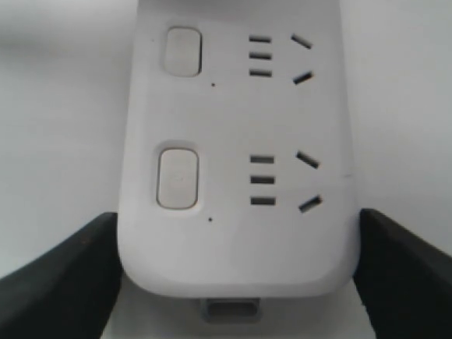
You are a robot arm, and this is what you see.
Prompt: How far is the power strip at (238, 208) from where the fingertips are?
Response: The fingertips are 0.020 m from the power strip at (238, 208).

